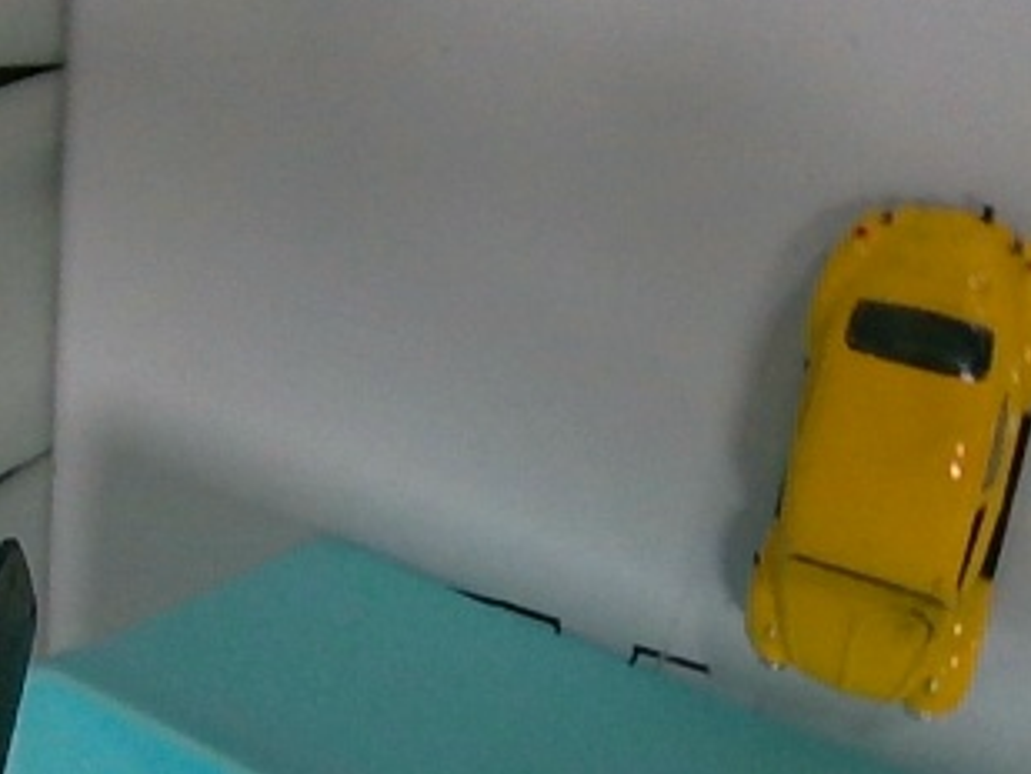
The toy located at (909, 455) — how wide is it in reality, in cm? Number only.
4.2

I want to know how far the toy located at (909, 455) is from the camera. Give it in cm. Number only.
24.1

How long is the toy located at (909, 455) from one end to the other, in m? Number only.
0.100

